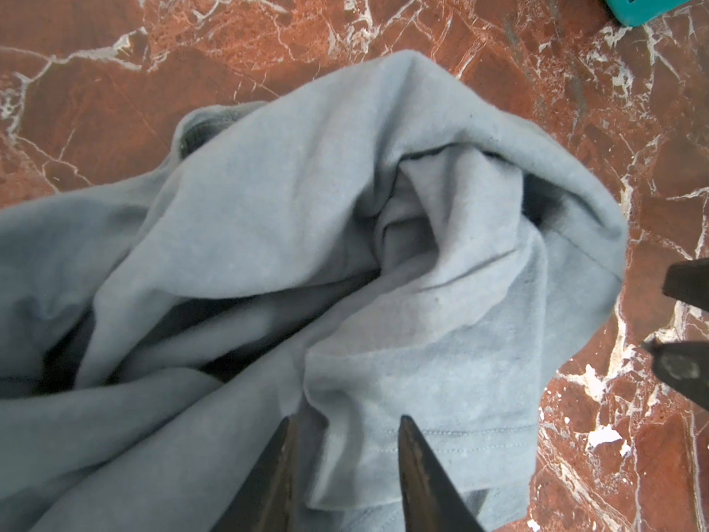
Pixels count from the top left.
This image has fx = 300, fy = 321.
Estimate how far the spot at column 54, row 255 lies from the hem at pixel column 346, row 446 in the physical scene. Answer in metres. 0.113 m
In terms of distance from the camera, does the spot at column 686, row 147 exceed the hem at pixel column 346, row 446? yes
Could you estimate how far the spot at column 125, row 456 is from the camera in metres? 0.088 m
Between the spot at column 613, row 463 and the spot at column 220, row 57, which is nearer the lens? the spot at column 220, row 57
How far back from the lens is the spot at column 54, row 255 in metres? 0.095 m
